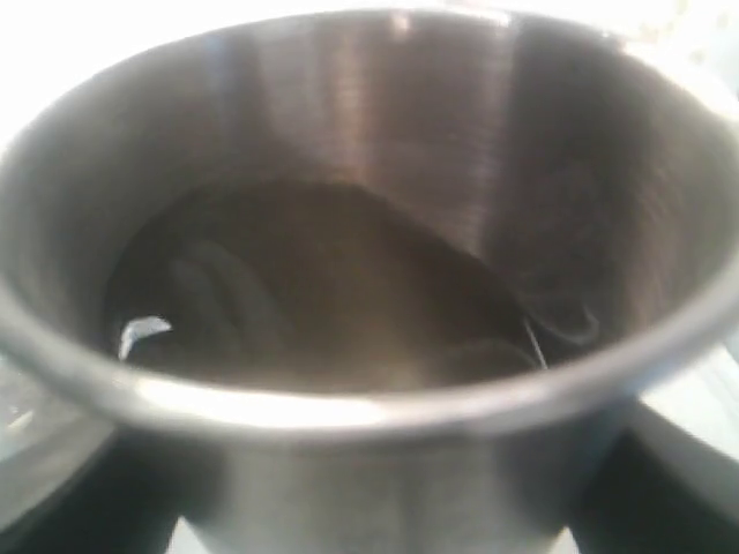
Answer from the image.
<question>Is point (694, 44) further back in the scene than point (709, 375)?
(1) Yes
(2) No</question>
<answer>1</answer>
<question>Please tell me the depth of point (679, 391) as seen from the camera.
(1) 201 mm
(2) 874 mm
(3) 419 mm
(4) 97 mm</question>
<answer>3</answer>
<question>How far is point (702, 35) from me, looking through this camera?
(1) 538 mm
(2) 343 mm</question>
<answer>1</answer>
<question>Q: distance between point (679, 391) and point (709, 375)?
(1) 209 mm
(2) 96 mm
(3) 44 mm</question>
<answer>3</answer>
